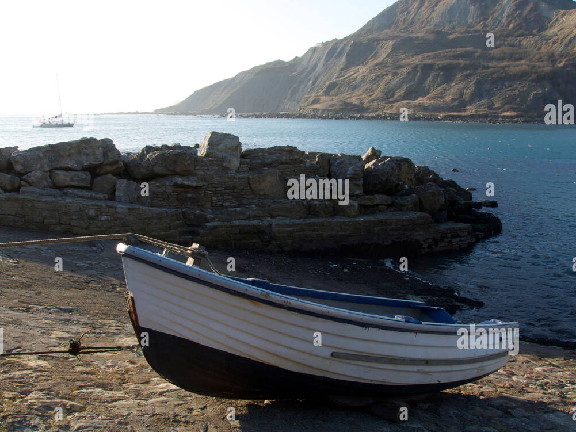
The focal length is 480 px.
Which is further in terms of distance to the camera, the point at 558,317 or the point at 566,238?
the point at 566,238

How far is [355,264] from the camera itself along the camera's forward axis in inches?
558

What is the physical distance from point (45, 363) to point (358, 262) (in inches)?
409

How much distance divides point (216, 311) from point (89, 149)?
1059 cm

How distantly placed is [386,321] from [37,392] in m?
3.44

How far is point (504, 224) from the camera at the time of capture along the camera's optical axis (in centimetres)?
2015

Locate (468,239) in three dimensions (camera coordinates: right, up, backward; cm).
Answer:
(659, -87, -1700)

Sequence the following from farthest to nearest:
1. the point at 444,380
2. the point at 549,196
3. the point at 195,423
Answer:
1. the point at 549,196
2. the point at 444,380
3. the point at 195,423

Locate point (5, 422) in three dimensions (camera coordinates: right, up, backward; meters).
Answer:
(-2.30, -1.69, -4.03)

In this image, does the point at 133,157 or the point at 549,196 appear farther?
the point at 549,196

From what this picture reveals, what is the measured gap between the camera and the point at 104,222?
500 inches

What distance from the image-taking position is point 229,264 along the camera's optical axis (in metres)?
12.2

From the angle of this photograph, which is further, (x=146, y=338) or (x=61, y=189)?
(x=61, y=189)

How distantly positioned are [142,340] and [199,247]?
3.69 ft

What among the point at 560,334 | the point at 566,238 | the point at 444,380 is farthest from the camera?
the point at 566,238

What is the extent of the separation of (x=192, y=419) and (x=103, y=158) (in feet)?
35.1

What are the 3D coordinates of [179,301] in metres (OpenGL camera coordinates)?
(-1.05, -0.83, -4.68)

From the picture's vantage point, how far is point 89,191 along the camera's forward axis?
43.8ft

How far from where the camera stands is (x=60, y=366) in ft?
17.3

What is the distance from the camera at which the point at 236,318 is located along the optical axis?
4700 mm

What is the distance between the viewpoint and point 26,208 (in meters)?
12.4

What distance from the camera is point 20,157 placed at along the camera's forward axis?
1311cm

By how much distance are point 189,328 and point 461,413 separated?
3.38 m
